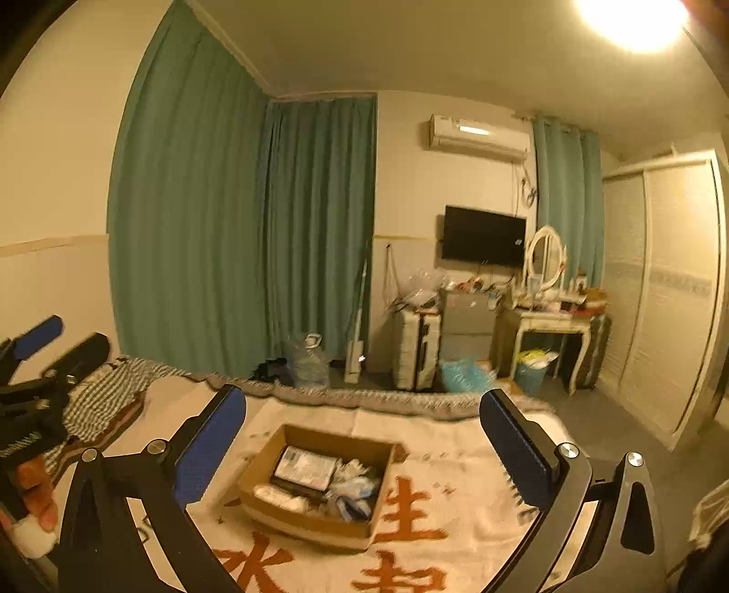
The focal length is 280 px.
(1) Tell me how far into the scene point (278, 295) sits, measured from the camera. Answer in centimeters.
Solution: 231.7 cm
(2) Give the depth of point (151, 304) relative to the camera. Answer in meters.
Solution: 1.003 m
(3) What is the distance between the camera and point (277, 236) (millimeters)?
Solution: 2220 mm
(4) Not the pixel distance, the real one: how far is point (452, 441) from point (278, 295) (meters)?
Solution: 2.013 m
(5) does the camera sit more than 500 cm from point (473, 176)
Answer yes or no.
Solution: no
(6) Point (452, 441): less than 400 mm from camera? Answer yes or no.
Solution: no
